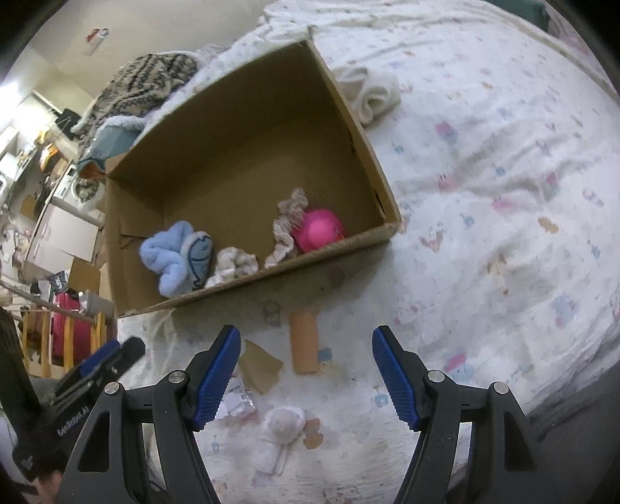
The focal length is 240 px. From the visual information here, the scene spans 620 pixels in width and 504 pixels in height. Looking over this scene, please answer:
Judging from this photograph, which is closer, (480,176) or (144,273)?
(480,176)

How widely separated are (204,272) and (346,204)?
0.171 m

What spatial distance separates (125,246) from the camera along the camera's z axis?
22.7 cm

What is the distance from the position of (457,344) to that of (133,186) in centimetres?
40.1

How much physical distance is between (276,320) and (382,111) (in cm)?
27.5

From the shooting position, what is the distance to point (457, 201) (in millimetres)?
192

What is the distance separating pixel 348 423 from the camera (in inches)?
5.94

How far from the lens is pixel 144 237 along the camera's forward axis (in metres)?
0.259

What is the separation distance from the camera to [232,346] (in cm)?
10.2

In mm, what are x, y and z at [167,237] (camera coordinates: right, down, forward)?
(-156, -36, 231)

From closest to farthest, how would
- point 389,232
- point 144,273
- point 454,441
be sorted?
point 454,441 → point 389,232 → point 144,273

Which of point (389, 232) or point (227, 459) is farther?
point (227, 459)

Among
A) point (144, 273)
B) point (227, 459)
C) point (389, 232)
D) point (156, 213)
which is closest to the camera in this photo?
point (389, 232)

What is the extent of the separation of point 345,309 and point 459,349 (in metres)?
0.097

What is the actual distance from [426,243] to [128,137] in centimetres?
78.5

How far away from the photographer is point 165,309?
27.0 cm

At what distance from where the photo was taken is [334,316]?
7.57 inches

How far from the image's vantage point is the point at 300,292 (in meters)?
0.219

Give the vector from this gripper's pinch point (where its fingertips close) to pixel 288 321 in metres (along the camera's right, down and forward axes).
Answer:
(-0.019, 0.011, 0.084)

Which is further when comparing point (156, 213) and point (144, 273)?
point (156, 213)

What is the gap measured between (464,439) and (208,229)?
1.093ft

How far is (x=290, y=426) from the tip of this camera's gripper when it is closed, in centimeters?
8.9

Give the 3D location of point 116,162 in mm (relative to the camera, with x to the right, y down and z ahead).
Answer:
(-261, -146, 222)

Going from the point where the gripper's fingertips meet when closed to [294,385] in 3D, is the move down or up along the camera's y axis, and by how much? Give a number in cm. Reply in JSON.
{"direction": "down", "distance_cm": 6.3}

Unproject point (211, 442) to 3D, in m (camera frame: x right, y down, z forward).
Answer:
(-0.101, 0.181, 0.186)

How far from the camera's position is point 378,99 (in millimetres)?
218

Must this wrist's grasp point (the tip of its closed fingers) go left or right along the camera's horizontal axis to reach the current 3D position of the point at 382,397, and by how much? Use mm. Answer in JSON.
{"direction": "right", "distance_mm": 55}
